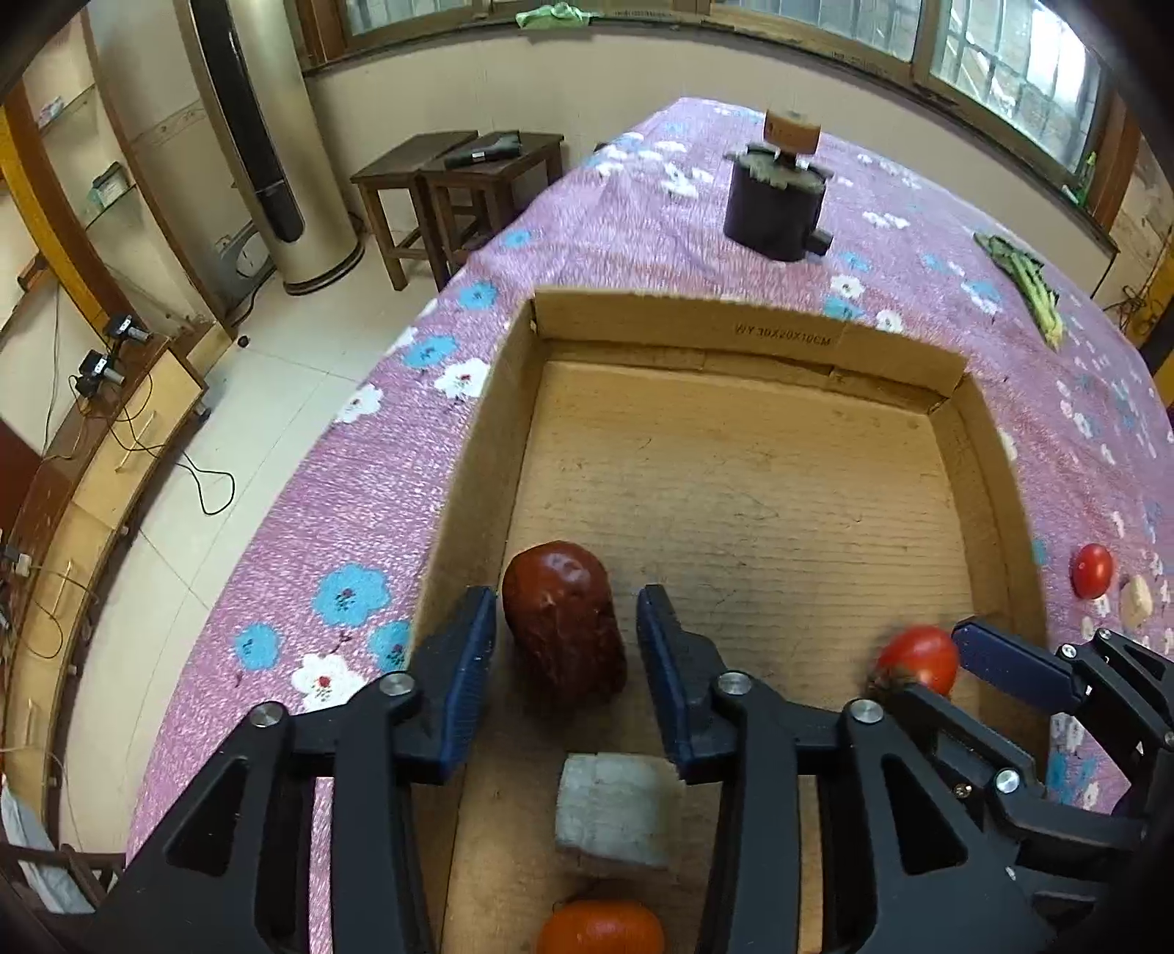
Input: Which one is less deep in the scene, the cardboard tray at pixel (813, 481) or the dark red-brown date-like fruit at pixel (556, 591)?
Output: The dark red-brown date-like fruit
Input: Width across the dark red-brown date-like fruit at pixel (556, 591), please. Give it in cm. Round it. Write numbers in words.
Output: Three centimetres
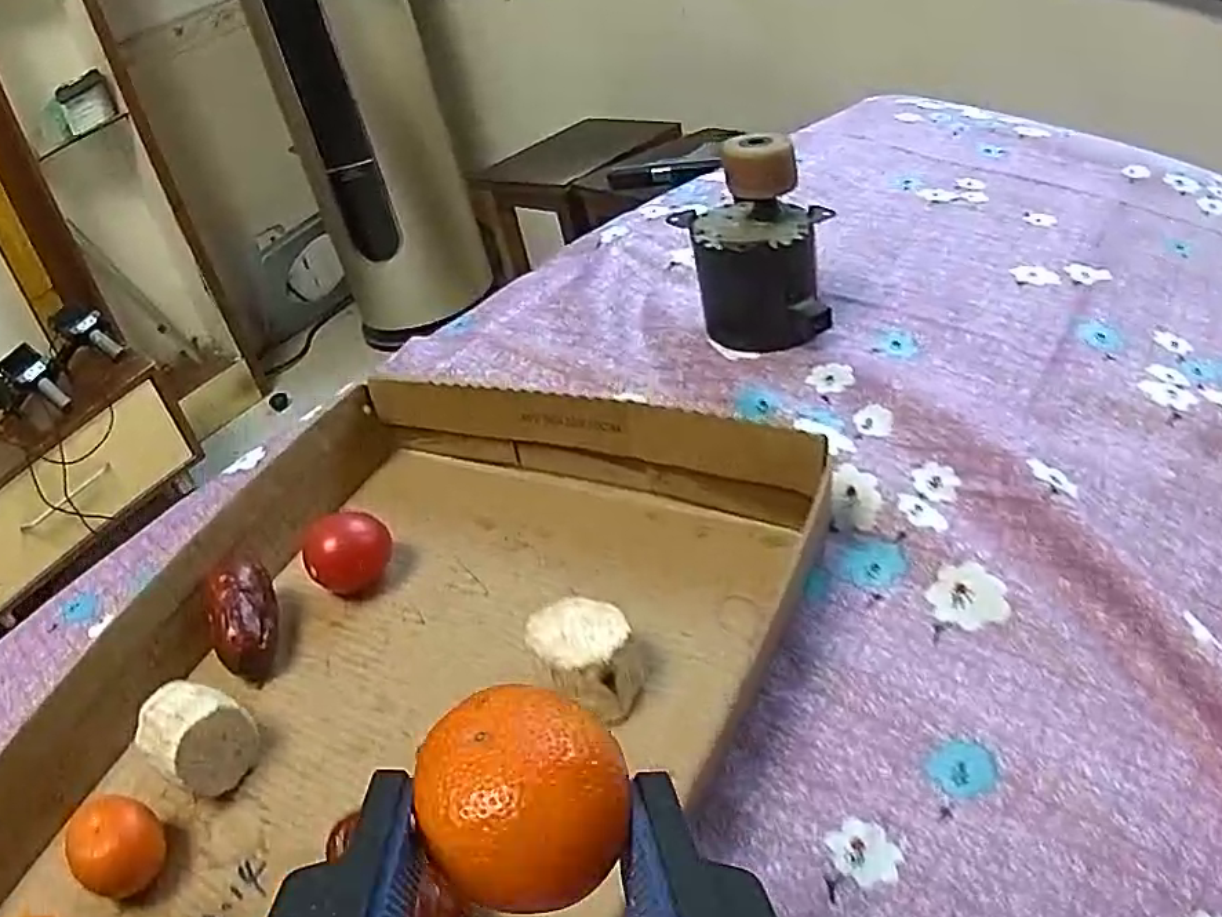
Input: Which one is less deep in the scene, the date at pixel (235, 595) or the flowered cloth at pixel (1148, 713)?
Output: The flowered cloth
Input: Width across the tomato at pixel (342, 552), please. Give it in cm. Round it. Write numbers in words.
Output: Three centimetres
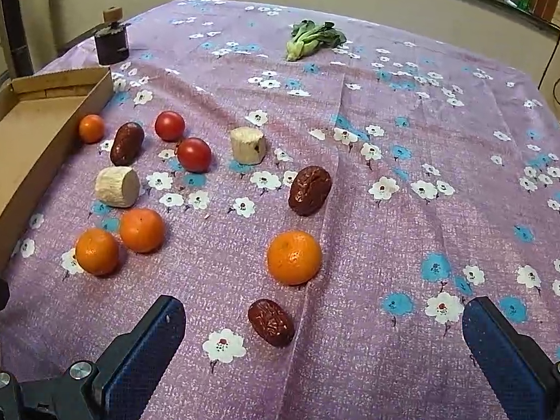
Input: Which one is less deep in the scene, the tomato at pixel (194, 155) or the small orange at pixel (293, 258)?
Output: The small orange
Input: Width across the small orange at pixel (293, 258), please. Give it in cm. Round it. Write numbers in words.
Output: Four centimetres
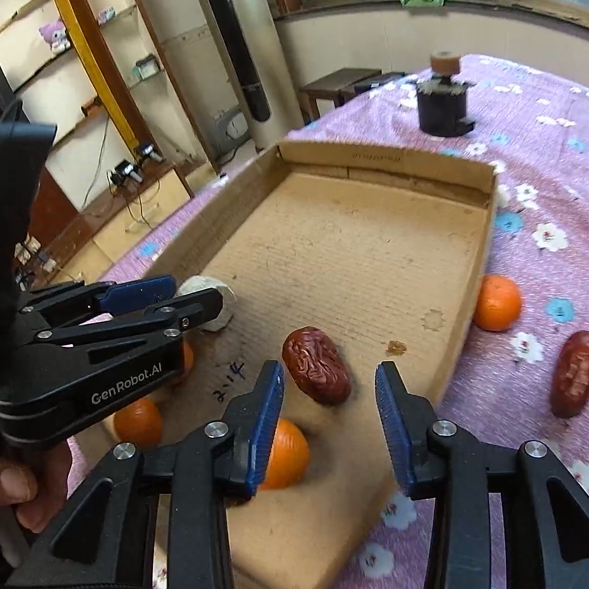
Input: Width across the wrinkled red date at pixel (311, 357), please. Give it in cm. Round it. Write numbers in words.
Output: Three centimetres
